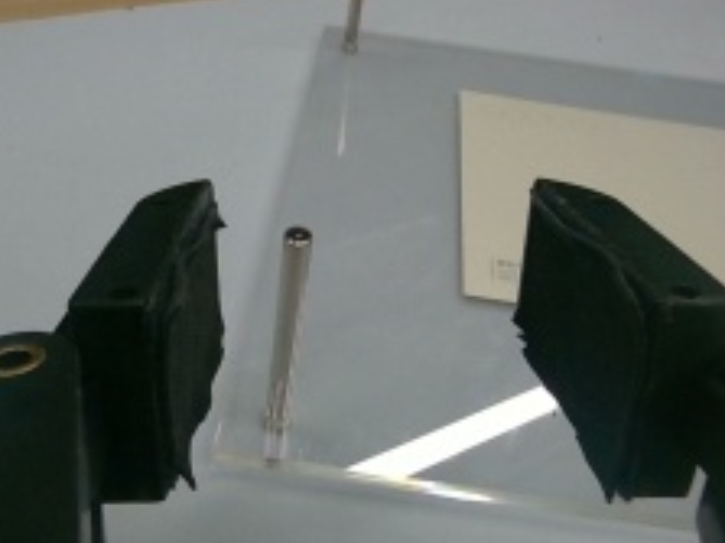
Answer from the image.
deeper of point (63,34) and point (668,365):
point (63,34)
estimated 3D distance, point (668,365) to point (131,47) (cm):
31.1
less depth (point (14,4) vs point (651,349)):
point (651,349)
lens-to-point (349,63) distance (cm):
34.2
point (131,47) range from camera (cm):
32.9
